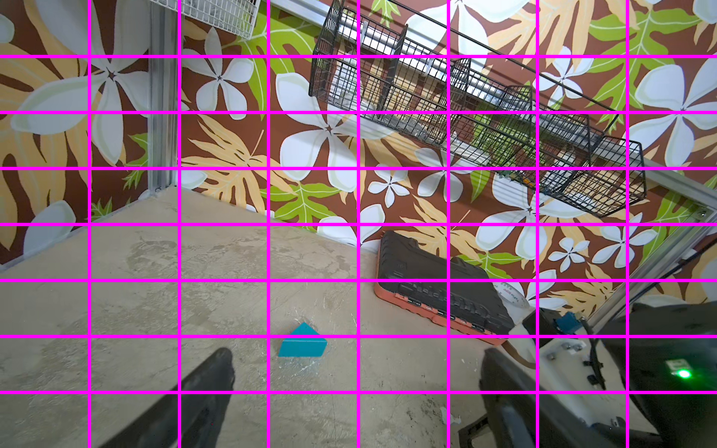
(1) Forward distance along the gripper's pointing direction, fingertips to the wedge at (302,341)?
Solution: 159 mm
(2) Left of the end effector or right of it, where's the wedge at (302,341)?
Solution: Left
